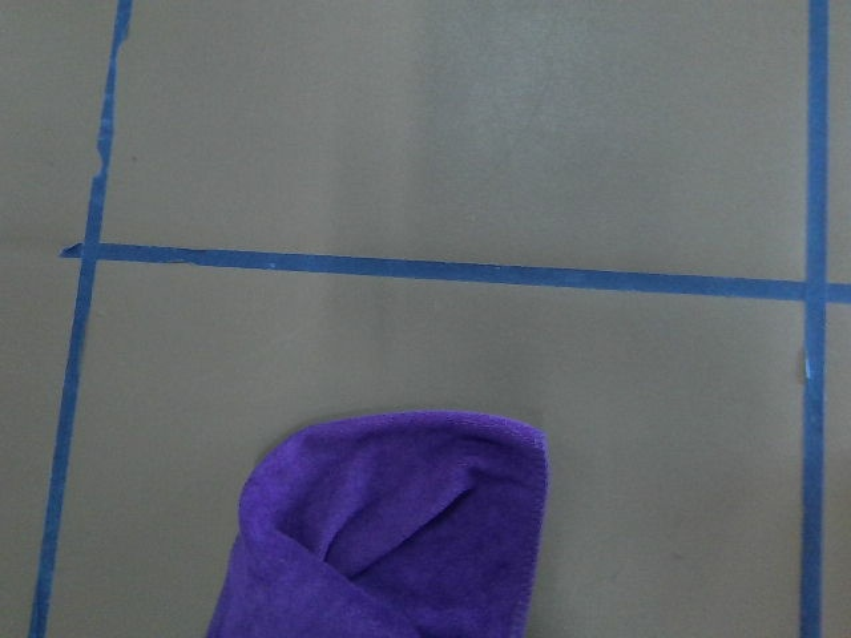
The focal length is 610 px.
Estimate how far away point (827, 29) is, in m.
0.33
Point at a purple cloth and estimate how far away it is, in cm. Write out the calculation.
Pixel: (391, 525)
Edges: (240, 525), (540, 525)
Apparent span = 540 - 240 = 300 px
Real span ~ 15.2 cm
Depth = focal length * real span / apparent span = 610 * 15.2 / 300 = 30.9 cm
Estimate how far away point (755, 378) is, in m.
0.31
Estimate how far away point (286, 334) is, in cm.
34.6
